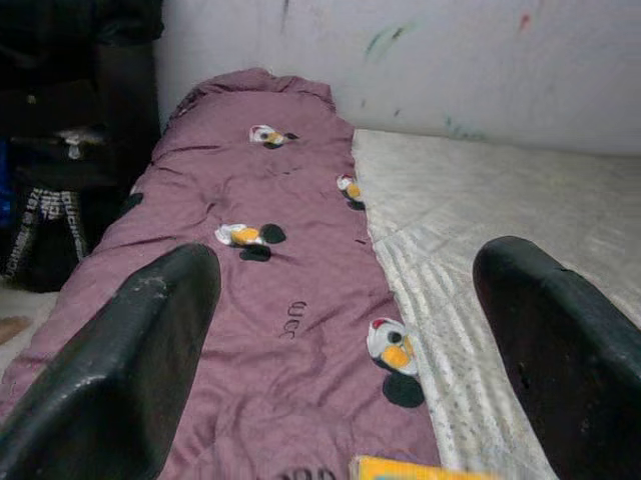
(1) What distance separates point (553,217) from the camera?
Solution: 960 millimetres.
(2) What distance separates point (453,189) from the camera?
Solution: 1020 millimetres.
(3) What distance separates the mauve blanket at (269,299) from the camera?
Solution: 569 millimetres.
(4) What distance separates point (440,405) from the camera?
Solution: 484 millimetres.
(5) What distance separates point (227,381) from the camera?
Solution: 448 millimetres.
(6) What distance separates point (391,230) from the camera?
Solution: 815 millimetres.
